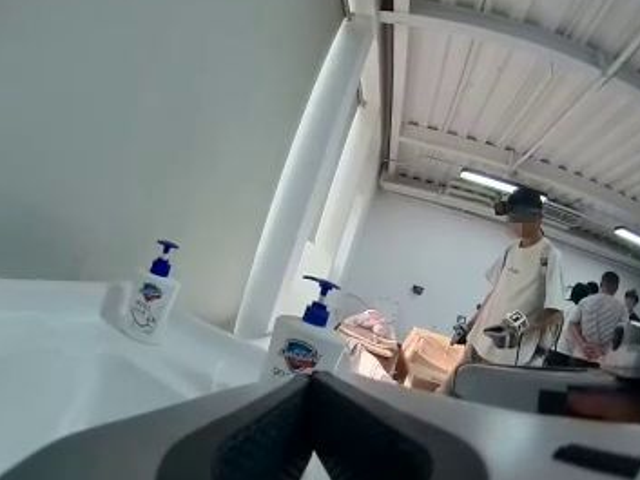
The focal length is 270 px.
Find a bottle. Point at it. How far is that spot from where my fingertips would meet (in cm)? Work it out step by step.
Where the fingertips would meet: pixel (331, 363), depth ≈ 11.0 cm
Bottle: pixel (305, 345), depth ≈ 30.5 cm
Ahead = object depth − fingertip depth = 30.5 − 11.0 = 19.5 cm
Right of the fingertips ≈ -1.7 cm
Down from the fingertips ≈ 7.1 cm
Total distance = √(ahead² + right² + down²) = √(19.5² + (-1.7)² + 7.1²) = 20.8 cm
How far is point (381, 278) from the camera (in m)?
3.856
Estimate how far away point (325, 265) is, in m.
2.384
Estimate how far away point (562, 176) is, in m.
2.719
